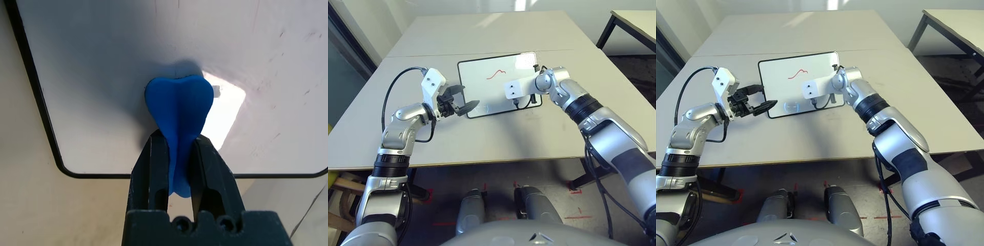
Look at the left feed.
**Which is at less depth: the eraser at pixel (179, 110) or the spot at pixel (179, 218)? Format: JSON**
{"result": "spot at pixel (179, 218)"}

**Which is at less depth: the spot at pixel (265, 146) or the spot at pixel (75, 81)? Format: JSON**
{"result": "spot at pixel (75, 81)"}

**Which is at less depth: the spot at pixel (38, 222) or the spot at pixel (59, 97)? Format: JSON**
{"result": "spot at pixel (59, 97)"}

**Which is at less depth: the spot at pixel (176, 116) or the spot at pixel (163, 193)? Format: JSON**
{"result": "spot at pixel (163, 193)"}

